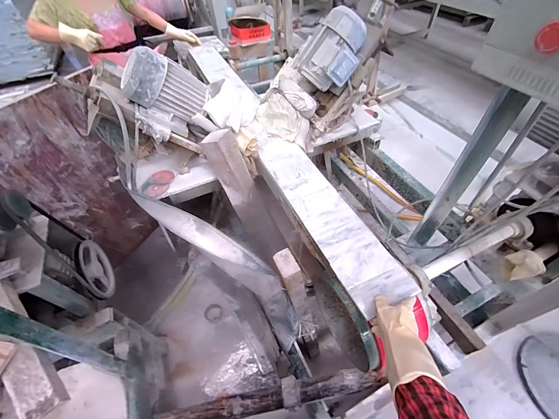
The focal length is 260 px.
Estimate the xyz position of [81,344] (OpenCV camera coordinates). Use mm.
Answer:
(-497, 338, 659)

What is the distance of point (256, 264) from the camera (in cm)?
76.7

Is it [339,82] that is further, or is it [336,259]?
[339,82]

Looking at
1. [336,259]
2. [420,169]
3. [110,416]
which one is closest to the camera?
[336,259]

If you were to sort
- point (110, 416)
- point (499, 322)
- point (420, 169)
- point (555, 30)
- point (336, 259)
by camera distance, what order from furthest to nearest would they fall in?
1. point (420, 169)
2. point (499, 322)
3. point (110, 416)
4. point (336, 259)
5. point (555, 30)

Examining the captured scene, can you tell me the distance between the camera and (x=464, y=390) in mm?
1096

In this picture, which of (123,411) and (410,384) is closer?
(410,384)

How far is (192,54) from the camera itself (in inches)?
60.53

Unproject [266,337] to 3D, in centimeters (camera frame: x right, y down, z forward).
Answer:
(-5.8, 56.5, 115.8)

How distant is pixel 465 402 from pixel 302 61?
152.1cm

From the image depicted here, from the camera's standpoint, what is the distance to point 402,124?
2.343 m

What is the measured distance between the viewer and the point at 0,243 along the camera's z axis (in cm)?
68.3

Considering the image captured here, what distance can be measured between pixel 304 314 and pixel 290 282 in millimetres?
219

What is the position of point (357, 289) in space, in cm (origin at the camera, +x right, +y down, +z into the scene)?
(18.0, 18.5, 60.6)

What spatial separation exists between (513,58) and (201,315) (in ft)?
4.576

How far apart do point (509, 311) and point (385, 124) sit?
179.3 centimetres

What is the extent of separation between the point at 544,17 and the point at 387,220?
112.6 cm

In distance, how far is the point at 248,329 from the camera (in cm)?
127.7

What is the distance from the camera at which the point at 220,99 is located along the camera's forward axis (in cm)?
85.4

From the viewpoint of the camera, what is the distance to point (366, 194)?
1.576m

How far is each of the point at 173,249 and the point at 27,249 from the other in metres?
0.846

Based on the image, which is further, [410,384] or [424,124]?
[424,124]

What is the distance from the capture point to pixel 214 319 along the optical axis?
1281mm
